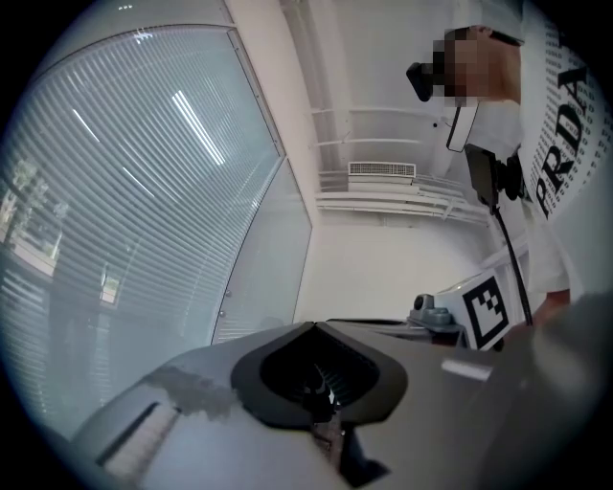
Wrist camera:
- Relative to the camera, is the point at [306, 206] nearer than the point at [188, 209]? Write 1 for yes and 0 for no.
- 0
- Relative to the camera, is the point at [291, 217] nearer than the point at [400, 217]? Write 1 for yes and 0 for no.
- 1
- Relative to the camera, is the point at [303, 254] nearer than the point at [250, 171]? Write 1 for yes and 0 for no.
- 0
- Range to the point at [424, 271]?
- 1.77m
- If you stretched a string from the point at [424, 271] straight to the point at [188, 209], how long would it be?
- 2.59m
